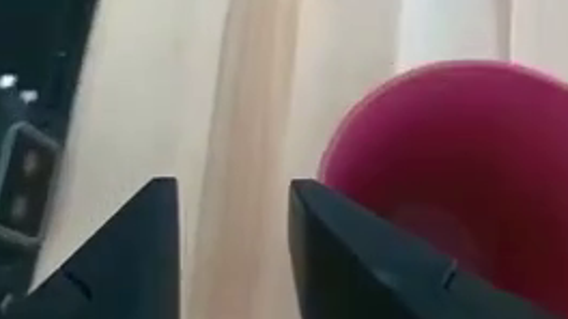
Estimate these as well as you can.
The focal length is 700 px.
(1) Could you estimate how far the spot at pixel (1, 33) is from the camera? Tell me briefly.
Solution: 1200 millimeters.
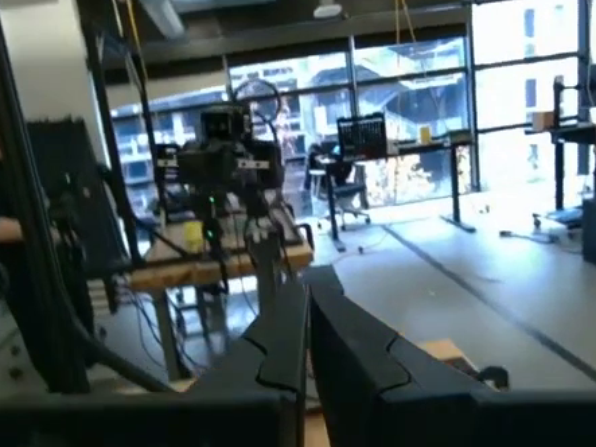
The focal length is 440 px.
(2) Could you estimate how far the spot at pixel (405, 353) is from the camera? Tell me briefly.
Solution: 71 millimeters.
